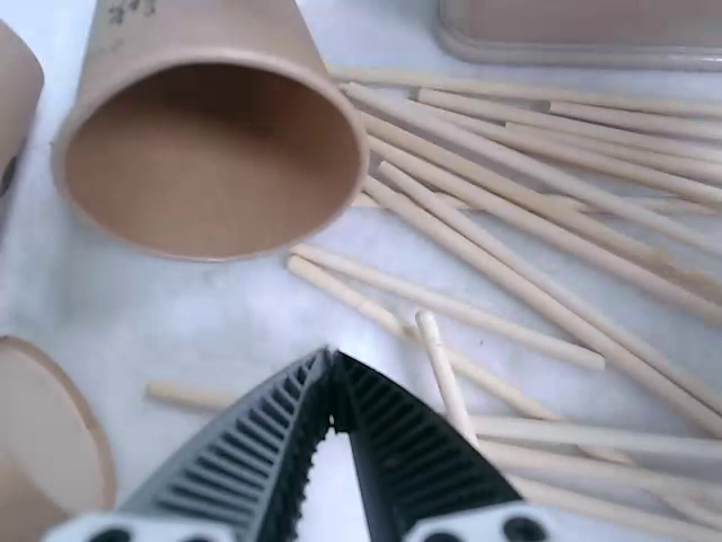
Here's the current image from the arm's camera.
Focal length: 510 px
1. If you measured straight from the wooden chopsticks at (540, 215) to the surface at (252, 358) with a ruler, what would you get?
95 mm.
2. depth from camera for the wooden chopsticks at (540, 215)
153 mm.
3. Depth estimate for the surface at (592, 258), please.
148 mm.
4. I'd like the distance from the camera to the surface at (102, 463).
133 mm.
